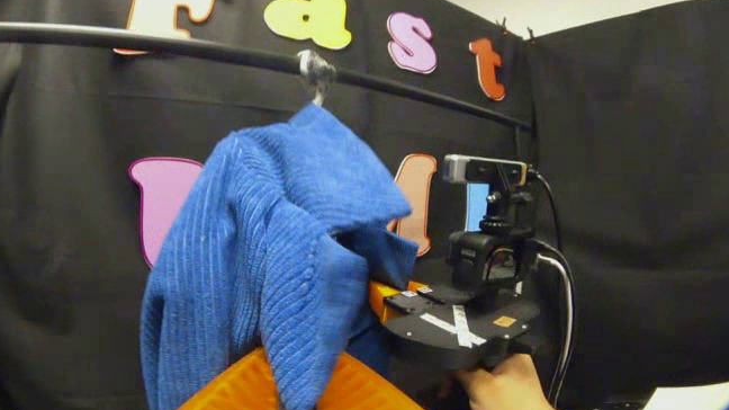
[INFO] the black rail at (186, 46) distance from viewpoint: 8.7 in
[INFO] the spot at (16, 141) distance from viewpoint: 15.6 in
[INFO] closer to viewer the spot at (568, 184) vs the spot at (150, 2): The spot at (150, 2)
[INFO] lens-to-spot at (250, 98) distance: 26.0 in
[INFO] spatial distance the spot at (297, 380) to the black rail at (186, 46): 10.2 in
